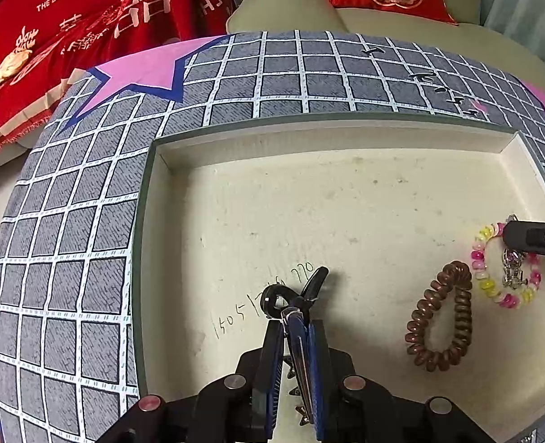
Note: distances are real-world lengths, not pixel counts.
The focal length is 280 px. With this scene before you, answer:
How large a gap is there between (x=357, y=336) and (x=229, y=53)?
300 mm

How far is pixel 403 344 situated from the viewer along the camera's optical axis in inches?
4.96

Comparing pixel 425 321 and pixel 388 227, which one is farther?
pixel 388 227

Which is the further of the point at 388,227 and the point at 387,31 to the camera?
the point at 387,31

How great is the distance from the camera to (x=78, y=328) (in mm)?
142

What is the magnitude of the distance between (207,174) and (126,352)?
12.5 centimetres

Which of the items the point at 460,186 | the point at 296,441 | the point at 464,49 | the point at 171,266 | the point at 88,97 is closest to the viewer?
the point at 296,441

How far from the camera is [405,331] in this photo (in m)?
0.129

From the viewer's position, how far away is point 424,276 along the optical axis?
0.143 meters

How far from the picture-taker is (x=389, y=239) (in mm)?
155

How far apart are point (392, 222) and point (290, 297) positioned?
81 mm

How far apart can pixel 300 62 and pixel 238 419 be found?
0.946ft

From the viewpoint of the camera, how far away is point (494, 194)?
170mm

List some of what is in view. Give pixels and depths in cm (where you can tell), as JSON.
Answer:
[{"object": "pink-and-yellow bead bracelet", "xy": [504, 264]}, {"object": "brown spiral hair tie", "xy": [441, 317]}, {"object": "shallow cream tray", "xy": [150, 219], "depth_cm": 14.7}, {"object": "pale sofa", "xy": [295, 4]}]

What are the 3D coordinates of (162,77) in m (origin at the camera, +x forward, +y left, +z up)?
(0.255, 0.120, 0.158)

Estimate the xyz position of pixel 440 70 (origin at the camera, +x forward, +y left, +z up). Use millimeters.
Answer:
(252, -191, 190)

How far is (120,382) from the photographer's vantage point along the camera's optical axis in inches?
4.97

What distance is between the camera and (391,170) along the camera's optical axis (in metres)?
0.178
